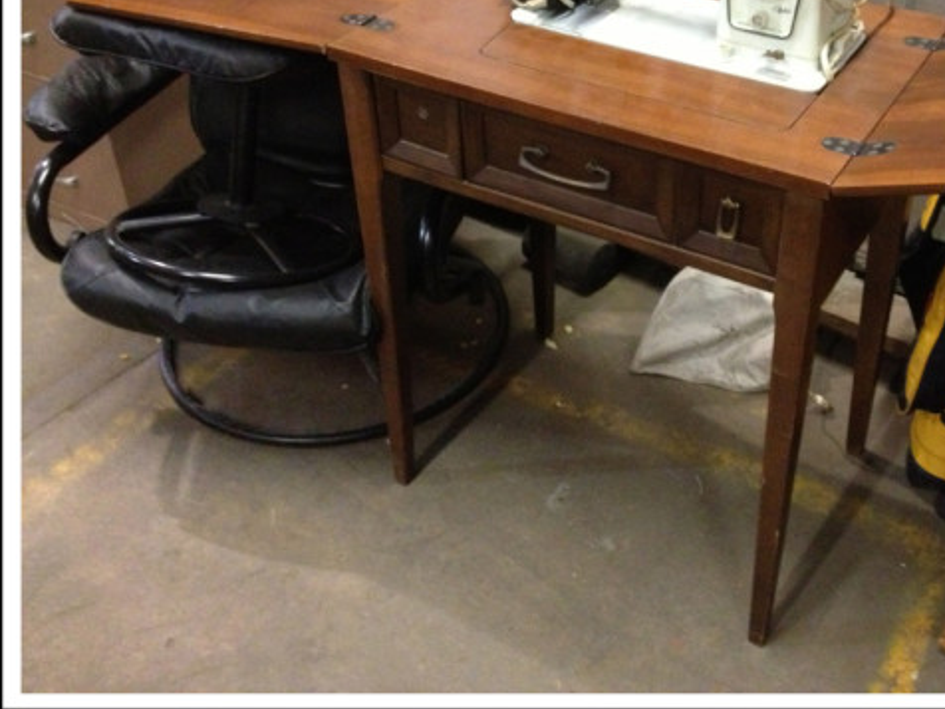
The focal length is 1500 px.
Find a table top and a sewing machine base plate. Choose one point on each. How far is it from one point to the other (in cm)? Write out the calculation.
Table top: at (626, 90), depth ≈ 164.5 cm
Sewing machine base plate: at (675, 32), depth ≈ 176.1 cm
Offset in the image plane ≈ 9.9 cm
Depth offset = 176.1 - 164.5 = 11.6 cm
Straight-line distance = sqrt(offset in the image plane^2 + depth offset^2) = sqrt(9.9^2 + 11.6^2) = 15.3 cm
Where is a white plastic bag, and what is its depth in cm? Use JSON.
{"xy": [709, 334], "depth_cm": 230.2}
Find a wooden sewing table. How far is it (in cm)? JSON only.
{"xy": [626, 130], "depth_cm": 157.8}
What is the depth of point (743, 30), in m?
1.694
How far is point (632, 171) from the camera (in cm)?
164.6
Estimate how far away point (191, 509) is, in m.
2.040
